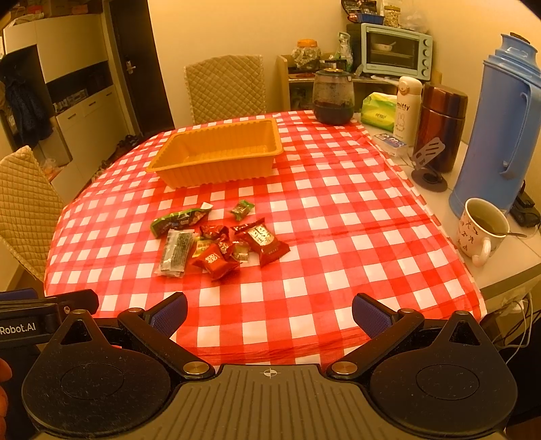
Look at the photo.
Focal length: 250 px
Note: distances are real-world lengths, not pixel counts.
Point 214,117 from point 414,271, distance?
approximately 135.5 centimeters

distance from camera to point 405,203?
approximately 42.1 centimeters

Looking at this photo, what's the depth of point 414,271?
approximately 31.7 centimeters

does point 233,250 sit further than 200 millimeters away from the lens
yes

